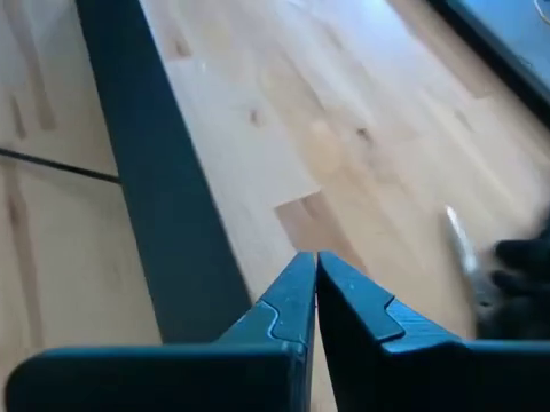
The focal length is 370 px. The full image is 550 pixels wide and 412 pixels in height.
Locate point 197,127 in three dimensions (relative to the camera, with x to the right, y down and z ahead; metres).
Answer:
(-0.065, -0.067, 0.315)

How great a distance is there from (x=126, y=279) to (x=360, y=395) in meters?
0.21

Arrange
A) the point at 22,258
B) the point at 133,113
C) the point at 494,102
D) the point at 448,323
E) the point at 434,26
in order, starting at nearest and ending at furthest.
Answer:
the point at 22,258 → the point at 448,323 → the point at 133,113 → the point at 494,102 → the point at 434,26

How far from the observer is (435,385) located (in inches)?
1.59

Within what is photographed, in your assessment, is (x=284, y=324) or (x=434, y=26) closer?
(x=284, y=324)

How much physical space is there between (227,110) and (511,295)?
0.28 metres

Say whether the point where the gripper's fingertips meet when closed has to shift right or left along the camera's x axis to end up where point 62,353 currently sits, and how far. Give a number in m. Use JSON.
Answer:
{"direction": "left", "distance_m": 0.032}

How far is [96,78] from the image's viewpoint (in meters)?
0.32

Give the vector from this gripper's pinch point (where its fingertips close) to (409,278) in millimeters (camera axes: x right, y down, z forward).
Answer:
(91, 37, 172)

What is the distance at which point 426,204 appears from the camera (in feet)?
1.04

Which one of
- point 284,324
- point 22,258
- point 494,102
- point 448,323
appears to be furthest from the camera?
point 494,102

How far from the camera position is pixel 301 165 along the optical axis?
1.033 feet

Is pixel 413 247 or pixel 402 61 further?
pixel 402 61

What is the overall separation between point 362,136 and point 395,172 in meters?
0.04

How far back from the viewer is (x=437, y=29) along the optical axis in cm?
44.8

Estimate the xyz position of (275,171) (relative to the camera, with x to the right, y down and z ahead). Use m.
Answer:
(0.001, -0.029, 0.308)

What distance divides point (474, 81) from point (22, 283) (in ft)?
1.52

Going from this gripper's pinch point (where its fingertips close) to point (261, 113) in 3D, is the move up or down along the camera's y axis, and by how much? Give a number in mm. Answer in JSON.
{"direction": "up", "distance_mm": 102}

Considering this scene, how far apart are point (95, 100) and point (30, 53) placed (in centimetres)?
7.8

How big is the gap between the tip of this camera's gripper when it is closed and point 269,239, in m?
0.17

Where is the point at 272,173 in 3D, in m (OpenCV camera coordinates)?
(-0.002, -0.027, 0.306)

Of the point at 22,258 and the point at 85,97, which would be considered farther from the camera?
the point at 85,97

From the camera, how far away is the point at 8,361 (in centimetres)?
21.3

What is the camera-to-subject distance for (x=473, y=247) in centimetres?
30.4

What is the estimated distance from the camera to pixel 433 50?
0.42 m

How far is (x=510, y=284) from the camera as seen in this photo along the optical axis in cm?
27.7

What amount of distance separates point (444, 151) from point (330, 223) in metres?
0.15
